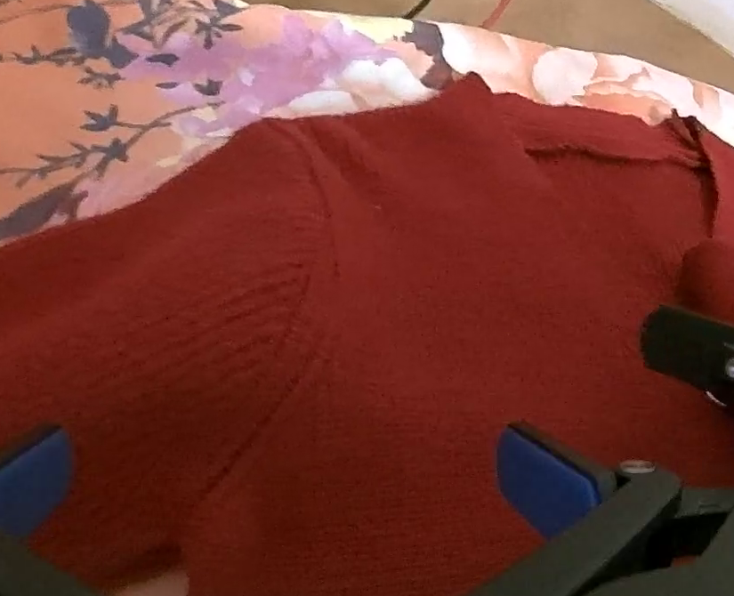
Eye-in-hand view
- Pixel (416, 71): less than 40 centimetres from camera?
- Yes.
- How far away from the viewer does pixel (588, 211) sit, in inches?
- Maybe 11 inches.
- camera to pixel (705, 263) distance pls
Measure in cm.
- 27 centimetres or so.
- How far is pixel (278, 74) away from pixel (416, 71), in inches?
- About 3 inches, straight-line.
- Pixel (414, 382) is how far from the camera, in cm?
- The camera is 21 centimetres from pixel (414, 382).
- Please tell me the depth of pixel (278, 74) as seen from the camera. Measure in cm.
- Maybe 29 centimetres.
